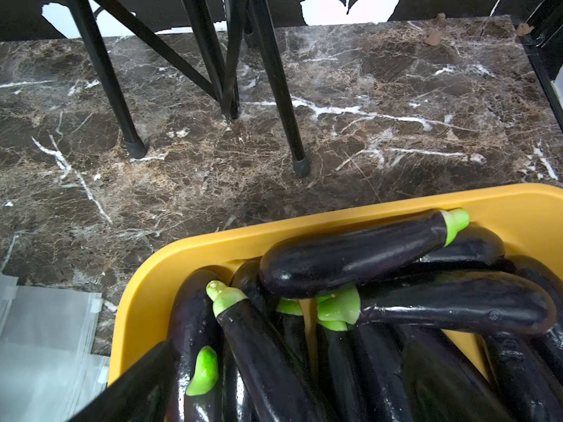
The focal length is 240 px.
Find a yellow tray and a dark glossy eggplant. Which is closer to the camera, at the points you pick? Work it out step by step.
Yellow tray: at (548, 224), depth ~ 19.0 cm
Dark glossy eggplant: at (537, 399), depth ~ 16.0 cm
Depths: 16.0 < 19.0
Closer: dark glossy eggplant
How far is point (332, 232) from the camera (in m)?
0.180
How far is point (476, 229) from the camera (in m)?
0.200
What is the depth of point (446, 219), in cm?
17.0
